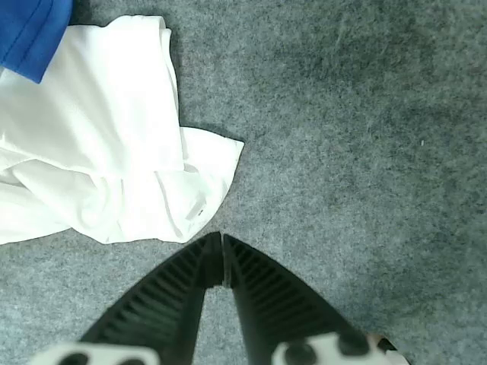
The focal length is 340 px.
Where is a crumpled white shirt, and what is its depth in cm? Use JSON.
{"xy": [98, 144], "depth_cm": 19.7}
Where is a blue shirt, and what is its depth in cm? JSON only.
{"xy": [30, 30], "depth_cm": 16.4}
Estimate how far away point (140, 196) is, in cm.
21.2
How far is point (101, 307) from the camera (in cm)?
25.9
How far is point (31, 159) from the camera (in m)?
0.18
